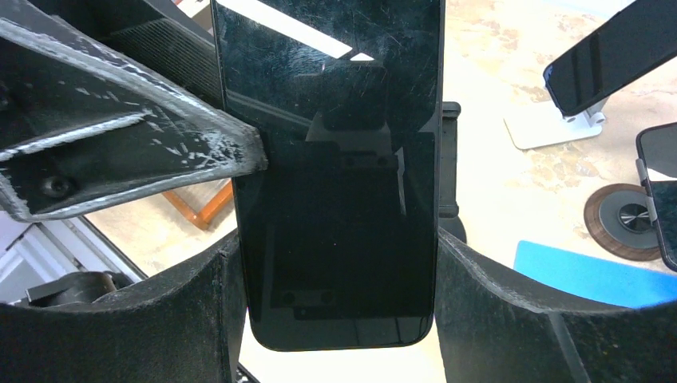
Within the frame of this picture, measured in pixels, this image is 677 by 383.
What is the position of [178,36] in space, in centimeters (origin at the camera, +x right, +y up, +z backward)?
(-6.3, 6.1, -13.0)

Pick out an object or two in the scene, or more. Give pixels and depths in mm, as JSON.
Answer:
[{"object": "phone", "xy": [335, 159], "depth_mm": 116}]

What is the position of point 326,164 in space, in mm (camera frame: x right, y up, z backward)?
(-6, 11, -117)

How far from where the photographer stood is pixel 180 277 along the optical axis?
89 millimetres

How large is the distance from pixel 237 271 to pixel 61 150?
7.2 cm

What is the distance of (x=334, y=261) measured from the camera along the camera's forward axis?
126mm

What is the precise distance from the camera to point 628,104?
1.508 feet

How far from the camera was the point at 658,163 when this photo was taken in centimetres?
33.5

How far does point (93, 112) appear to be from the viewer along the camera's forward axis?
0.105 metres

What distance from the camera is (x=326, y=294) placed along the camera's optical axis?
0.130 metres

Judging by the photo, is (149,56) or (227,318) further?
(149,56)

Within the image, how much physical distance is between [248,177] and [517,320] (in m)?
0.088

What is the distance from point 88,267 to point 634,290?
0.688 metres

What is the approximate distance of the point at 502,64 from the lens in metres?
0.522

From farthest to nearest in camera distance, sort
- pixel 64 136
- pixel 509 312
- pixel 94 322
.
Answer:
pixel 64 136, pixel 509 312, pixel 94 322

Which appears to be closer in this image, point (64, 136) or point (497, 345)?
point (497, 345)

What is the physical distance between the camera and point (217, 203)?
18.81 inches

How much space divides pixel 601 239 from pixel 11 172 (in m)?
0.490
